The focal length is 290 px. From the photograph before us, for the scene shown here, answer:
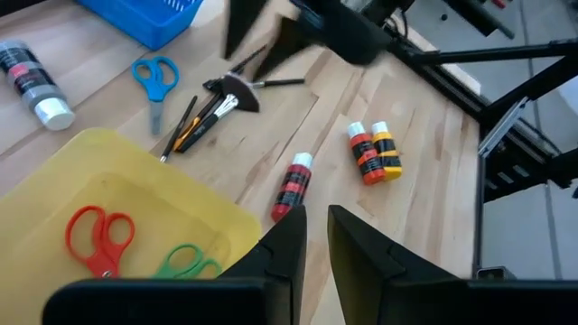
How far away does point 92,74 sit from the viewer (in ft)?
1.155

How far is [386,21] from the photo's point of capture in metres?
0.675

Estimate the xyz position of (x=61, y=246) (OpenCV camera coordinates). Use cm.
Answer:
(-20.9, 7.5, 26.4)

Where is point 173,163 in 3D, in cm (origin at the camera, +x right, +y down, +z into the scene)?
(-13.9, -0.2, 34.5)

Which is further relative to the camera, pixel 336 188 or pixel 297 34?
pixel 336 188

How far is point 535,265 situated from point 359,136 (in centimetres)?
213.6

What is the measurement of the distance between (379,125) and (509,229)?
1.993 m

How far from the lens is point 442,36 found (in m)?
2.776

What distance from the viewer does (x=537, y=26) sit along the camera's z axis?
3.899m

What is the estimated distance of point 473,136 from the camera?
66.2 centimetres

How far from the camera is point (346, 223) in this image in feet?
0.286

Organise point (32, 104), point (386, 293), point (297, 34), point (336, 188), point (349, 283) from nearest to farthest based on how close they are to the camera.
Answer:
point (386, 293) < point (349, 283) < point (297, 34) < point (32, 104) < point (336, 188)

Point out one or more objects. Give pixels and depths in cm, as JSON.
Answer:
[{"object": "black-labelled bottle", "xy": [32, 77], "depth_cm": 29.0}]

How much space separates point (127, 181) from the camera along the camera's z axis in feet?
1.026

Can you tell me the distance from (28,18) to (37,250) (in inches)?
11.18

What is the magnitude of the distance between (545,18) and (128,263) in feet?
19.609

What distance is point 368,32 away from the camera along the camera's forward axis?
0.199 metres

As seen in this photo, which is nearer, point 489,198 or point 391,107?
point 391,107
